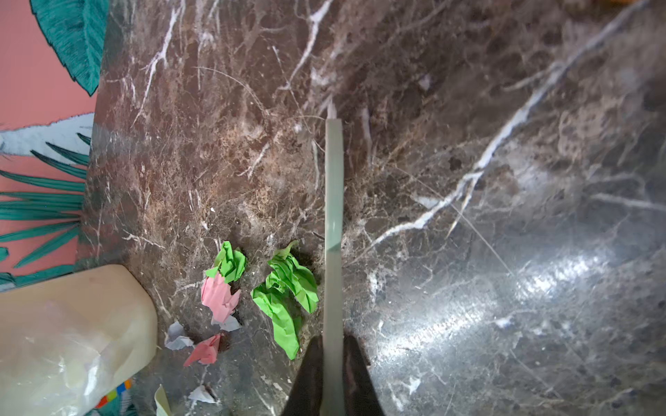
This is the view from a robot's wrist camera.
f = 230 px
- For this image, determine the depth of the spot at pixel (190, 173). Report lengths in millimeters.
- About 316mm
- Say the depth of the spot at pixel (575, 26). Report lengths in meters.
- About 0.121m
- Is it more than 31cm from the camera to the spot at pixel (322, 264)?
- No
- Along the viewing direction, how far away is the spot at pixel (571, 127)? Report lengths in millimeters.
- About 128mm
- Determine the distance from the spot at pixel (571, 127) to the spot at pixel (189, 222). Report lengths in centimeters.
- About 40.3cm
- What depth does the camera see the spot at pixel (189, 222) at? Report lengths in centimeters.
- About 34.0cm
